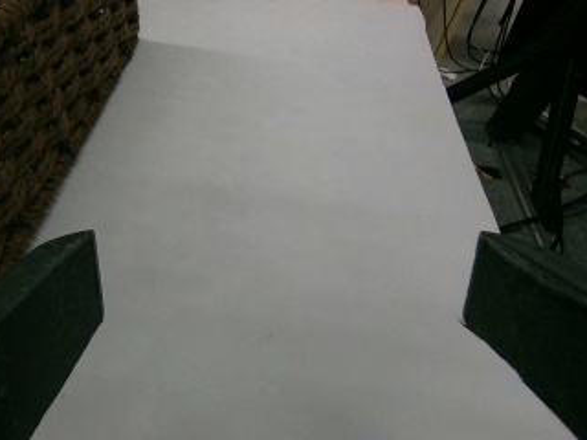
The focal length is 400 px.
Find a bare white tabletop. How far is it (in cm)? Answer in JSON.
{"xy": [281, 184], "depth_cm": 21.0}
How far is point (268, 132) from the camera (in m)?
0.23
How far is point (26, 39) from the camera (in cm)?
15.2
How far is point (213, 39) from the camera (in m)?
0.29
